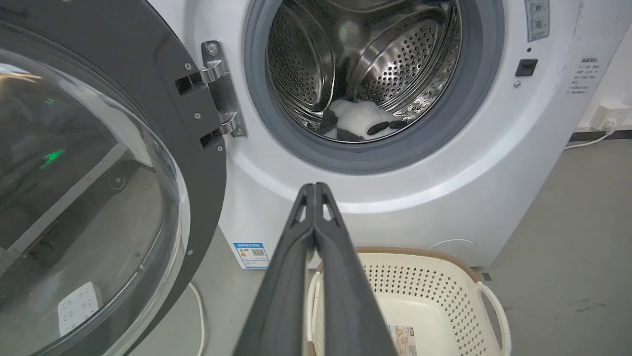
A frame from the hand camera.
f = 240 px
Q1. Give me the range from the camera to pixel column 185, row 232. Answer in centimetres. No need to be exact. Leave out the unit.
A1. 26

Q2. Camera distance of pixel column 201, row 312? Answer in centimetres. No need to be exact. Leave out the unit.
A2. 59

Q3. From the camera, how far is pixel column 265, row 76? Answer in centimetres. No need to be exact. Leave out the unit.
A3. 36

Q4. Between pixel column 265, row 76 and pixel column 244, row 73, how far is it? Answer in centimetres. No need to be exact. Leave out the unit.
A4. 3

